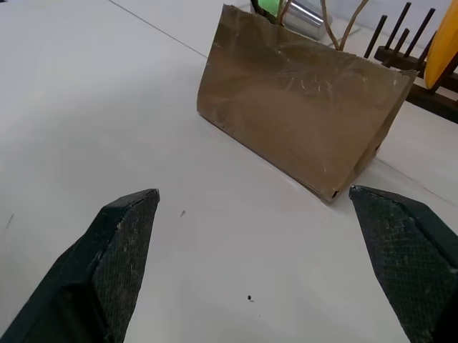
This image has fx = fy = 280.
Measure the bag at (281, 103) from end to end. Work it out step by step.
Actual size ≈ 20.1 cm
Opposite edges: (203, 74), (382, 140)
Size in pixels = √((382 − 203)² + (140 − 74)²) = 191 px
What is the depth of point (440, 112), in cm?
41.6
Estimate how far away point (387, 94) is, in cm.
22.8
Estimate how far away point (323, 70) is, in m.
0.252
